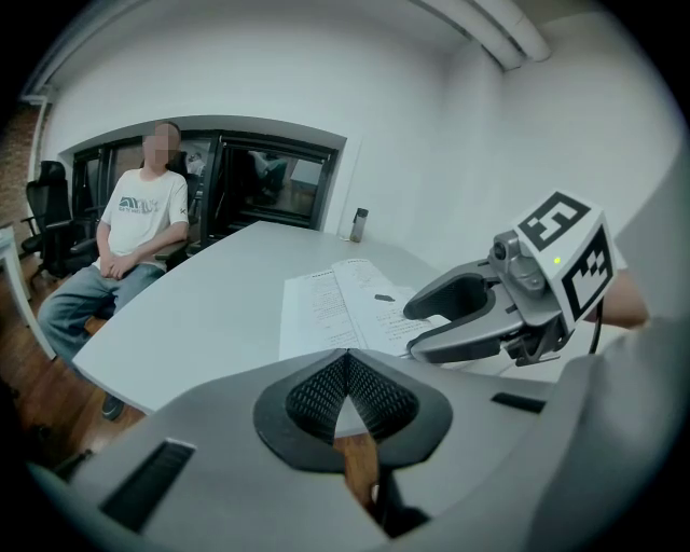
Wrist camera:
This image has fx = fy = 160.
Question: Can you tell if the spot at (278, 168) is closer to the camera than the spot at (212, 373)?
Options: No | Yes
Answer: No

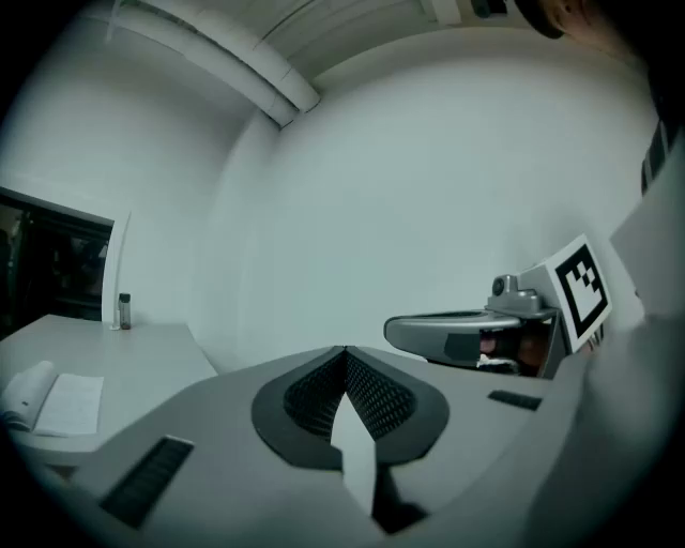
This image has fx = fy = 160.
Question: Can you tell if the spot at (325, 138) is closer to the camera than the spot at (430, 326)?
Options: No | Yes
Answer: No

